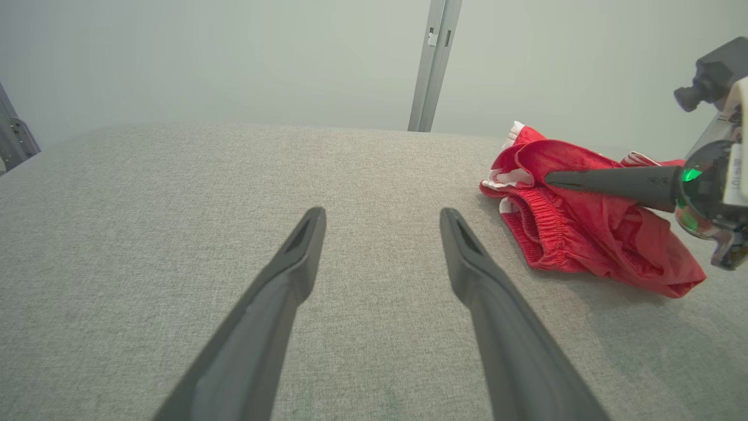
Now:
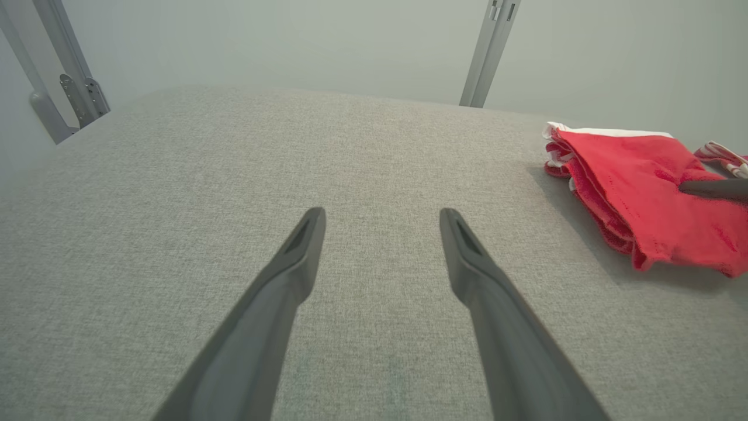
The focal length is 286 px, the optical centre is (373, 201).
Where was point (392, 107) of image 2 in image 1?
[331, 139]
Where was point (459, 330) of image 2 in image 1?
[382, 379]
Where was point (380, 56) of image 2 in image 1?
[325, 84]
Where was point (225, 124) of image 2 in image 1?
[148, 169]
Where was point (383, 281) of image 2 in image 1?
[304, 334]
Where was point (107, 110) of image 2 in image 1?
[37, 151]
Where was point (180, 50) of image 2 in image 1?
[114, 85]
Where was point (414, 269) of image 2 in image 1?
[339, 316]
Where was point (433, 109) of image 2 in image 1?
[371, 138]
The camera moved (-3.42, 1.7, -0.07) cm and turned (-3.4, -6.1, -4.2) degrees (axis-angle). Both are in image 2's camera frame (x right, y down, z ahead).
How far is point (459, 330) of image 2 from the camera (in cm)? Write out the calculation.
Match in image 1: (382, 379)
Lens distortion: small
With the camera's turn undone = (382, 379) rotated by (3.4, 6.1, 4.2) degrees = (400, 359)
Shift in x = 400 - 459 = -59 px
Pixels from centre = 400 - 373 = 27 px
Depth = (focal length × move right - pixels from centre × move ahead) / shift = (286 × (-3.42) - 27 × (-0.07)) / (-59) = (-978.12 - (-1.89)) / (-59) = -976.23 / (-59) = 16.5 cm
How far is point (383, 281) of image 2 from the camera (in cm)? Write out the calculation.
Match in image 1: (304, 334)
Lens distortion: small
With the camera's turn undone = (304, 334) rotated by (3.4, 6.1, 4.2) degrees = (328, 307)
Shift in x = 328 - 383 = -55 px
Pixels from centre = 328 - 373 = -45 px
Depth = (focal length × move right - pixels from centre × move ahead) / shift = (286 × (-3.42) - (-45) × (-0.07)) / (-55) = (-978.12 - 3.15) / (-55) = -981.27 / (-55) = 17.8 cm
